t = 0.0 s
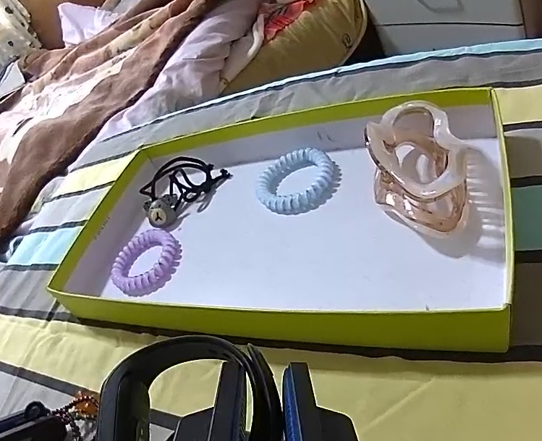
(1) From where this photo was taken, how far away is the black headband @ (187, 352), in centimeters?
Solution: 12.4 centimetres.
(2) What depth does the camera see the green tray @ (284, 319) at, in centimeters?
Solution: 18.5 centimetres.
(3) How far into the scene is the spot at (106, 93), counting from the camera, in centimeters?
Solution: 95.3 centimetres.
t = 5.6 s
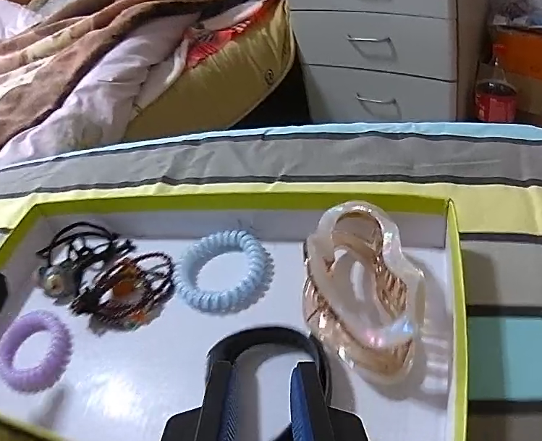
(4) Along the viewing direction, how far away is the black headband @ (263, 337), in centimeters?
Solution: 19.7 centimetres.
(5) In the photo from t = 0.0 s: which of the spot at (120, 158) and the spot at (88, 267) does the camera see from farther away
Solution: The spot at (120, 158).
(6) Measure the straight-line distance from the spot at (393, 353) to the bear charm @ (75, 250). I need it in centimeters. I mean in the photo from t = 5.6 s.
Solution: 20.3 centimetres.
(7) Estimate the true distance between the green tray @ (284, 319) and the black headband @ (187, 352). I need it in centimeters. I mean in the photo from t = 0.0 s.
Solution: 6.9 centimetres.
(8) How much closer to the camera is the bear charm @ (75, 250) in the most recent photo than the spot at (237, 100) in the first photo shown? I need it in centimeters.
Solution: 16.5 centimetres.
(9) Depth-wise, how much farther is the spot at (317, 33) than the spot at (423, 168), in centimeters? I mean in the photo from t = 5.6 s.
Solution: 67.4 centimetres.
